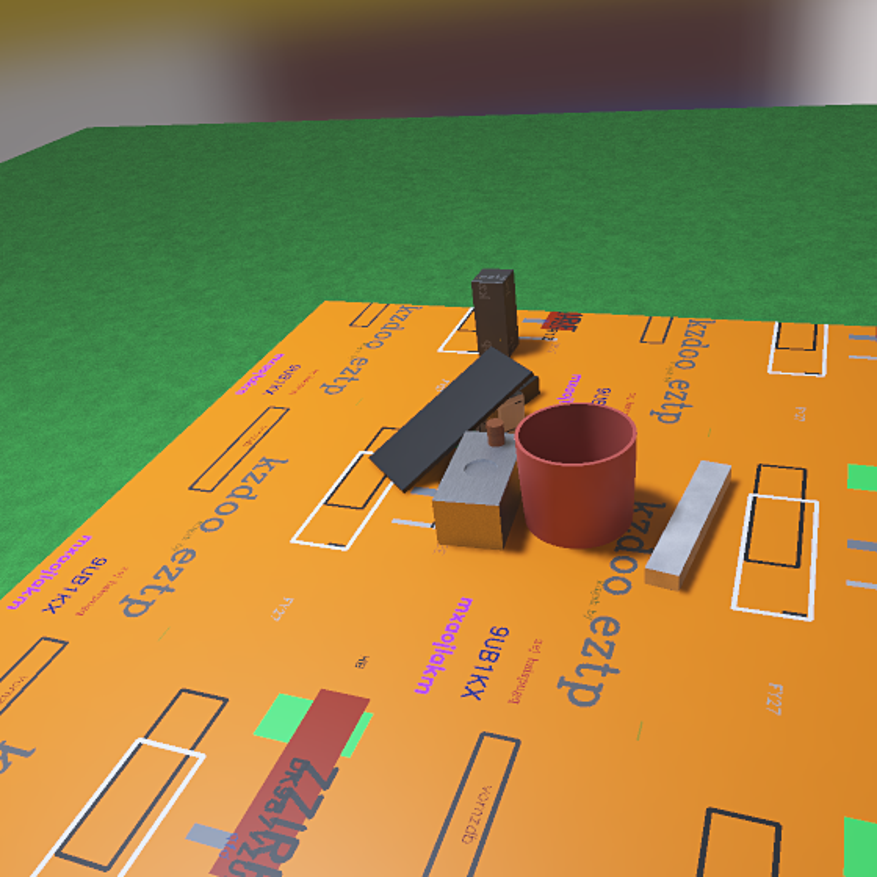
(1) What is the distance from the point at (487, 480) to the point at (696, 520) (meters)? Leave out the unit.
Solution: 0.180
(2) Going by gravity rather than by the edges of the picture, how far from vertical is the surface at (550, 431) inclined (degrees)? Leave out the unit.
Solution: 2
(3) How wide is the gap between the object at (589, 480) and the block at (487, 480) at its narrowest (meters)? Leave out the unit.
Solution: 0.006
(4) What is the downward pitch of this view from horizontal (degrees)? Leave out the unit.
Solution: 31
